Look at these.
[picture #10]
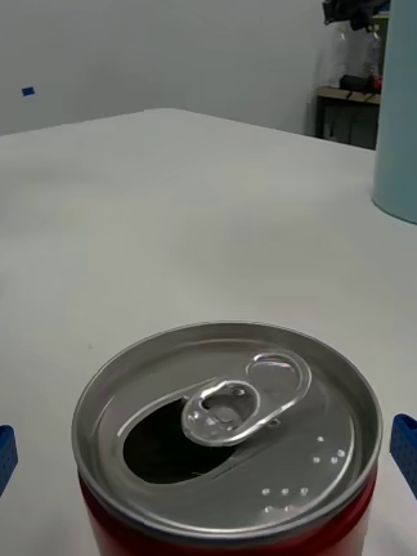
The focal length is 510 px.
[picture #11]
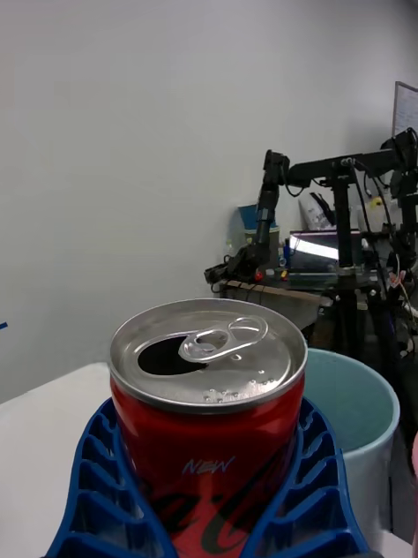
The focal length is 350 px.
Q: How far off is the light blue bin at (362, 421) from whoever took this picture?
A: 33.5 centimetres
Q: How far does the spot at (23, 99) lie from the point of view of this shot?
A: 111.8 centimetres
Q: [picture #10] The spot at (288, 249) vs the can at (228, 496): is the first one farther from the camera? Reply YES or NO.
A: YES
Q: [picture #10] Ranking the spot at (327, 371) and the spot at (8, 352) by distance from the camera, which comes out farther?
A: The spot at (8, 352)
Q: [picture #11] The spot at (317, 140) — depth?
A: 246.1 centimetres
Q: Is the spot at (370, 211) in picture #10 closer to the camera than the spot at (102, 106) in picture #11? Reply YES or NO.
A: YES
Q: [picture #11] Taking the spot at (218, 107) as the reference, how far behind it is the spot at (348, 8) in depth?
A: 77.8 centimetres
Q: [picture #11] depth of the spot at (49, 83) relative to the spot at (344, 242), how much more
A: 35.5 centimetres
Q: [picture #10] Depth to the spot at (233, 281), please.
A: 34.3 centimetres
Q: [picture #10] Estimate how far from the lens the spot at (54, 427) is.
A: 22.5 centimetres
